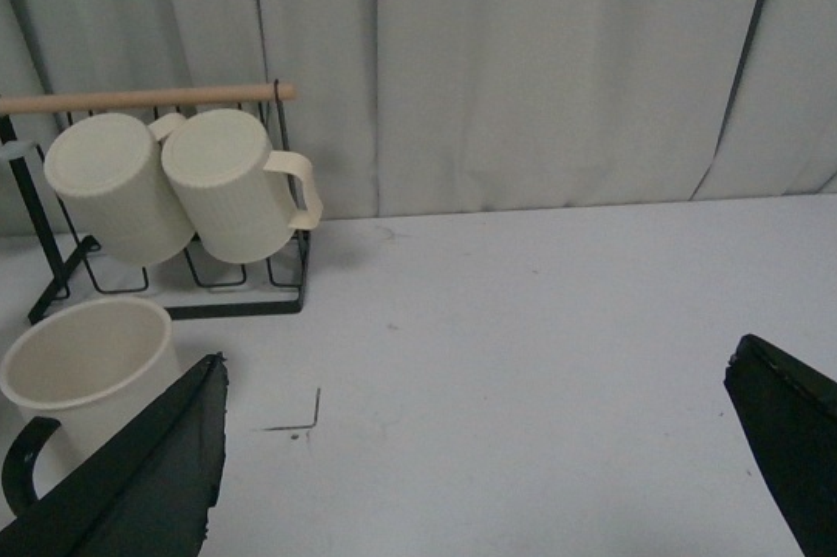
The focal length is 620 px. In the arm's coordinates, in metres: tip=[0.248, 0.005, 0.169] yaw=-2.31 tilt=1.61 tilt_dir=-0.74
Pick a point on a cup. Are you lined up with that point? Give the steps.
Cup: at (85, 359)
Spot straight below the gripper: below the image
Error right in the image ≈ -0.226 m
Error up in the image ≈ 0.238 m
Image right, in the arm's axes = (cos(yaw), sin(yaw)) = (cos(-2.31), sin(-2.31)) = (-0.674, -0.739)
Image up, in the arm's axes = (-sin(yaw), cos(yaw)) = (0.739, -0.674)
Move = error right * image right + error up * image up = -0.226 * (-0.674, -0.739) + 0.238 * (0.739, -0.674) = (0.328, 0.007) m
Goal = tip + move = (0.248, 0.005) + (0.328, 0.007) = (0.576, 0.012) m
Distance to move = sqrt(0.328^2 + 0.007^2) = 0.328 m
Lined up (within 0.02 m)? 0.328 >= 0.02, so no
